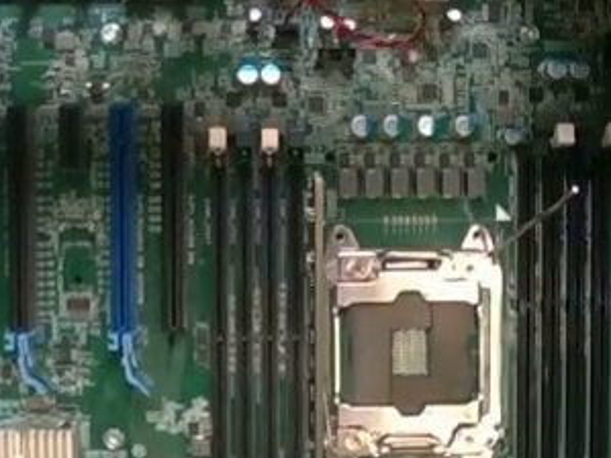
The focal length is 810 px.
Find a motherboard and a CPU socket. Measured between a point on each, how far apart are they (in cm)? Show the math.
Motherboard: at (172, 252), depth ≈ 32.3 cm
CPU socket: at (417, 313), depth ≈ 33.1 cm
Offset across the image ≈ 10.3 cm
Depth offset = 33.1 - 32.3 = 0.8 cm
Straight-line distance = sqrt(offset across the image^2 + depth offset^2) = sqrt(10.3^2 + 0.8^2) = 10.3 cm
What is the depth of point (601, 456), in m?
0.330
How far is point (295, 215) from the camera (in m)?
0.330
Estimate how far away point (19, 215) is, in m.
0.322
